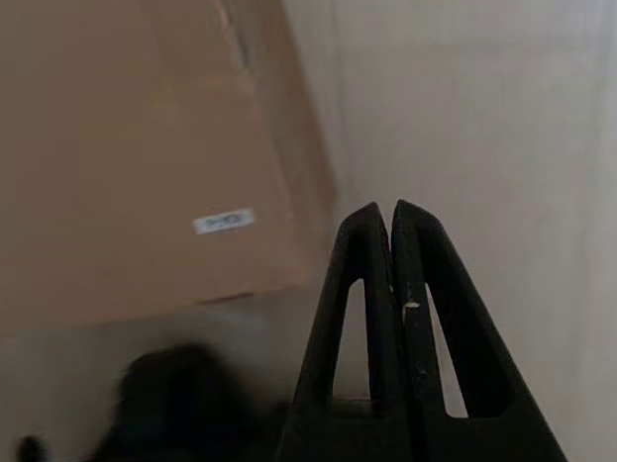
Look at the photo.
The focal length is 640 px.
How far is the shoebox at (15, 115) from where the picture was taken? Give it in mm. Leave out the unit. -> 437
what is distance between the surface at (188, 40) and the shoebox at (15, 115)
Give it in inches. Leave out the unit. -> 5.3
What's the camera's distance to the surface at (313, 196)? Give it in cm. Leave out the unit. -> 49.2
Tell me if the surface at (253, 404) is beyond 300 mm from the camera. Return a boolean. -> True
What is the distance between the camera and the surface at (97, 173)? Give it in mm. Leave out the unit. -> 445
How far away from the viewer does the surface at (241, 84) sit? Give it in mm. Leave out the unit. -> 408
